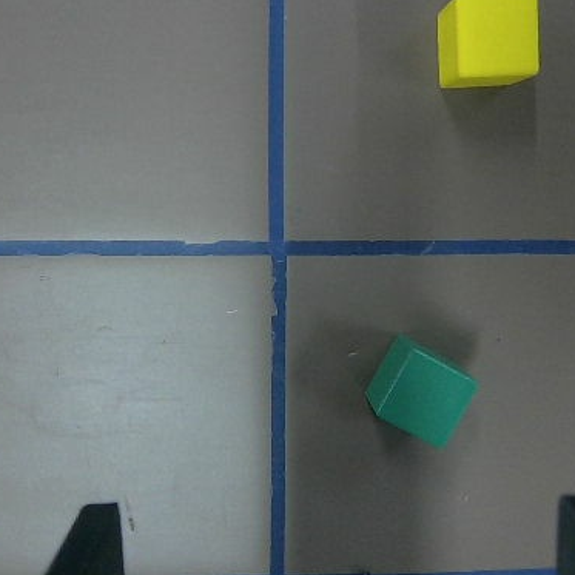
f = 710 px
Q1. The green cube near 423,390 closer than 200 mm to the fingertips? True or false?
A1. false

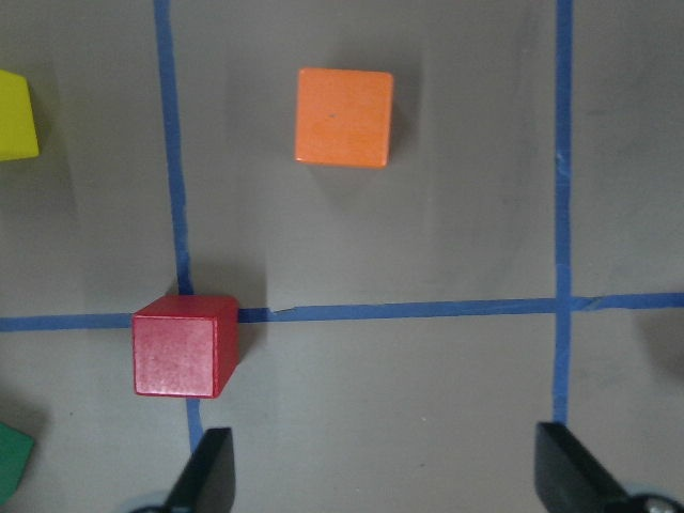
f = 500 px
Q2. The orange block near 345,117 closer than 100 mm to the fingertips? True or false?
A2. false

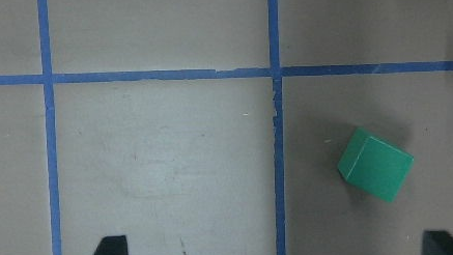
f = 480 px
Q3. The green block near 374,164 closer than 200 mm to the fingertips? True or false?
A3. false

